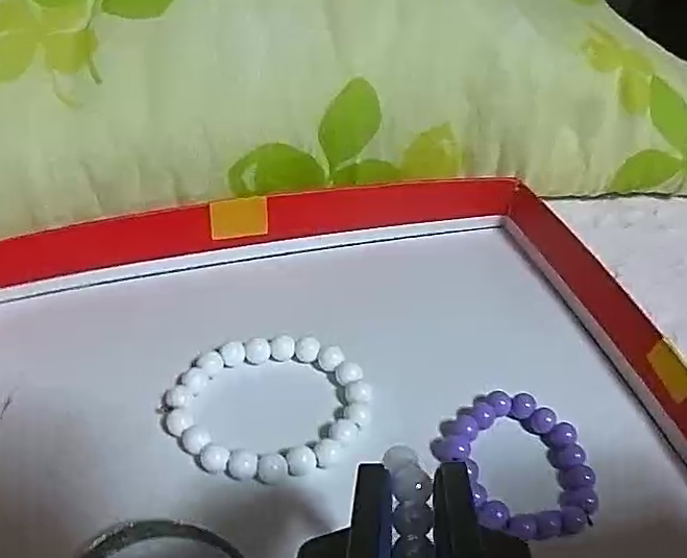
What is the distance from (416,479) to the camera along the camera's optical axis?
125 mm

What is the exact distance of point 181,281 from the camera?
259 millimetres

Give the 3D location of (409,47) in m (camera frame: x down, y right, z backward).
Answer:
(-0.110, 0.029, -0.288)

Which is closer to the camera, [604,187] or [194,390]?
[194,390]

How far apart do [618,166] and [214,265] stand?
23.2 cm

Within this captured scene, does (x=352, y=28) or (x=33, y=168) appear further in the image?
(x=352, y=28)

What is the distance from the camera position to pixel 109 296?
9.76 inches

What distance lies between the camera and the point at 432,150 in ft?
1.007

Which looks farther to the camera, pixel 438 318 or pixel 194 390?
pixel 438 318

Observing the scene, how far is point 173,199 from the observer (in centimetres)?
27.5

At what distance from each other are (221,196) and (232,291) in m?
0.049

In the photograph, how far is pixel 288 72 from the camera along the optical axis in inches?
10.80

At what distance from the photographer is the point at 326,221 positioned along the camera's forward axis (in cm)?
28.5

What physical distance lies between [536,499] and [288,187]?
17.3 cm

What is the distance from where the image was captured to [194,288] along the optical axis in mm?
257

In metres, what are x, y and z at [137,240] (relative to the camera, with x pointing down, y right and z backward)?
(-0.017, -0.087, -0.258)

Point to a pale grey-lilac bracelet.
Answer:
(411, 519)

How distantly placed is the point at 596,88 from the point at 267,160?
185mm
